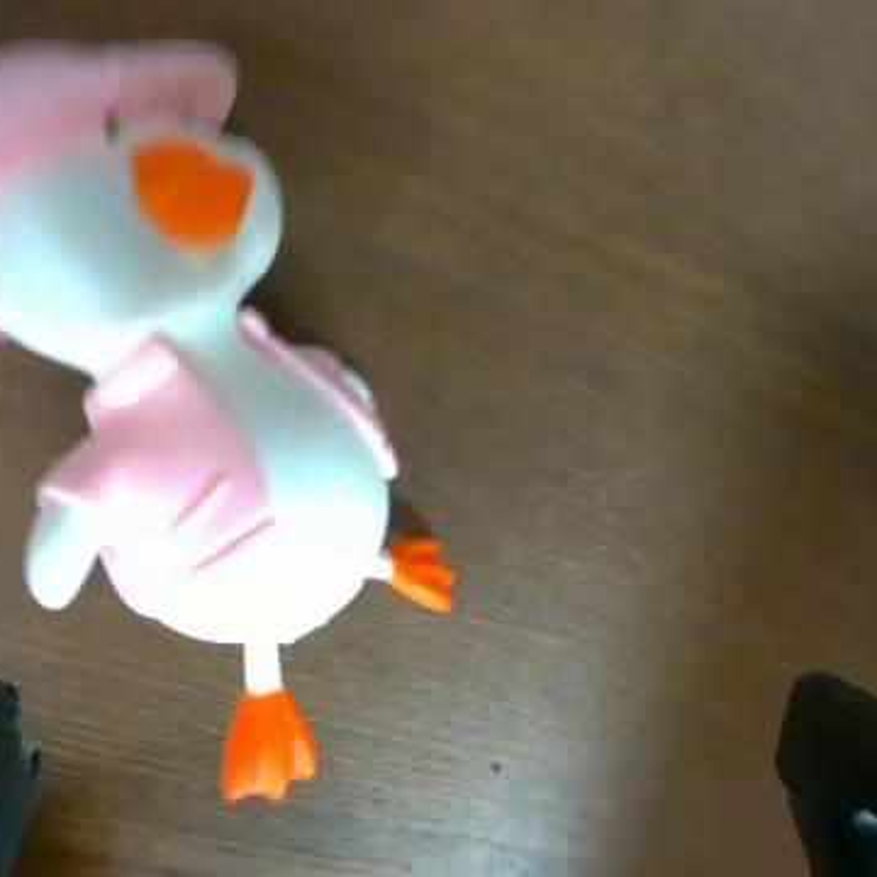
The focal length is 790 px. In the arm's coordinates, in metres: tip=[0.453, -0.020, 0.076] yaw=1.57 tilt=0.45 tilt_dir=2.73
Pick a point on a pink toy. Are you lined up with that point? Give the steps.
Pink toy: pixel (74, 210)
Going straight down, the gripper lands at: (339, 571)
Offset right in the picture ~ -0.045 m
Offset up in the picture ~ 0.067 m
Picture right, in the arm's axes = (cos(yaw), sin(yaw)) = (cos(1.57), sin(1.57)) = (0.001, 1.000)
Picture up, in the arm's axes = (-sin(yaw), cos(yaw)) = (-1.000, 0.001)
Move = offset right * picture right + offset up * picture up = -0.045 * (0.001, 1.000) + 0.067 * (-1.000, 0.001) = (-0.067, -0.045) m
New position = tip + move = (0.453, -0.020) + (-0.067, -0.045) = (0.386, -0.065) m
Length of the move = sqrt((-0.067)**2 + (-0.045)**2) = 0.081 m
Lined up (within 0.02 m)? 0.081 >= 0.02, so no
